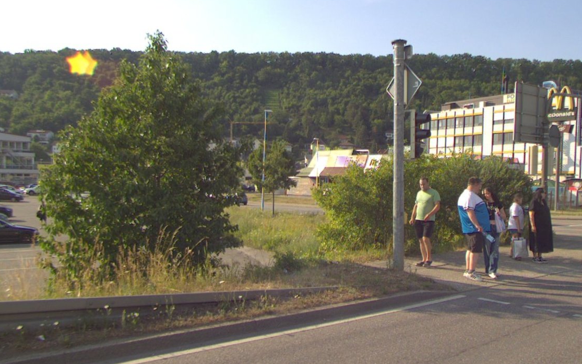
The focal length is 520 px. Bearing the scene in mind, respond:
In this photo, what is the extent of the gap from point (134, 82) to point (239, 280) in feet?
12.5

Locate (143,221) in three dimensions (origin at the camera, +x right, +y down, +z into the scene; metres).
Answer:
(-2.49, 0.64, 8.76)

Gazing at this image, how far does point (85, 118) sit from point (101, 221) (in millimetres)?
2406

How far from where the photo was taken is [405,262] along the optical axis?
10.3 meters

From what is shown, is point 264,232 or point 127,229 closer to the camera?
point 127,229

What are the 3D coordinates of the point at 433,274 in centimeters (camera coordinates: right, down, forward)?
(245, 153, 883)

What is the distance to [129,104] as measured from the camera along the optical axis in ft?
32.2

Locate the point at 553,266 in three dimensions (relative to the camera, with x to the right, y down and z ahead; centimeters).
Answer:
(553, 172, 1080)

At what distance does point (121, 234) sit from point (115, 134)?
6.19 feet

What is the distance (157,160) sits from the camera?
1005cm

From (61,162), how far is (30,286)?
10.3 feet

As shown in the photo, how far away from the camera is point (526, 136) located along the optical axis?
1966 centimetres

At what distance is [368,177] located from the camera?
38.8 ft

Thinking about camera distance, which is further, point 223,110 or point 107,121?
point 223,110

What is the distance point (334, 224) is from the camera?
12.7m

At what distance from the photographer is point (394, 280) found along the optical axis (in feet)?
25.9

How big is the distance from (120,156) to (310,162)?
6943 centimetres

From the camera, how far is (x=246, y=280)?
24.9ft

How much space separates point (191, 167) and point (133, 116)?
138cm

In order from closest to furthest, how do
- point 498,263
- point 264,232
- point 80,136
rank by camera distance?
1. point 80,136
2. point 498,263
3. point 264,232

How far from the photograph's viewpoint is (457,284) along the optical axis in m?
8.29

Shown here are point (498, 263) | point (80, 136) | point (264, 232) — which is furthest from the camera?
point (264, 232)

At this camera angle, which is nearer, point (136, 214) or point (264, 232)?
point (136, 214)
